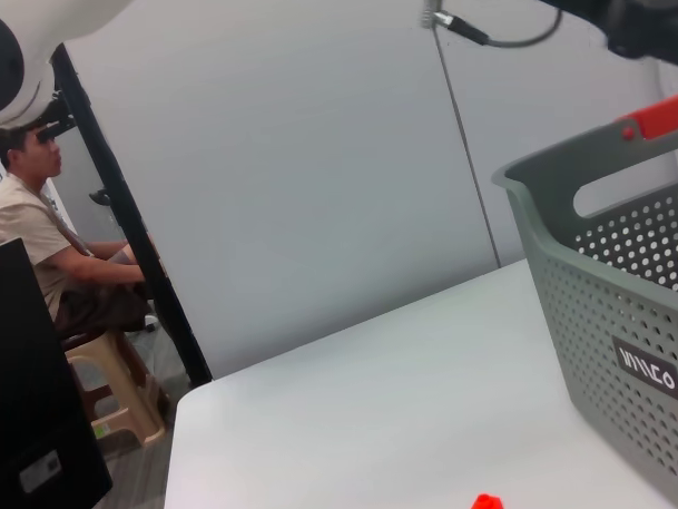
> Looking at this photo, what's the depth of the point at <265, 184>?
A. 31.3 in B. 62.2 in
A
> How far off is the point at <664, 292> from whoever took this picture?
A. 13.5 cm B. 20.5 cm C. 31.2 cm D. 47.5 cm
C
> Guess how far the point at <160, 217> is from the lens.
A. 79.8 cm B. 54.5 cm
A
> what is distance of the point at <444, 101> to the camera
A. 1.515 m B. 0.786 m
B
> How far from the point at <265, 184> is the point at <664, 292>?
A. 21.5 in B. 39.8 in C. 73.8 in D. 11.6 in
A
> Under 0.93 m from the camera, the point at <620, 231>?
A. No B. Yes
B
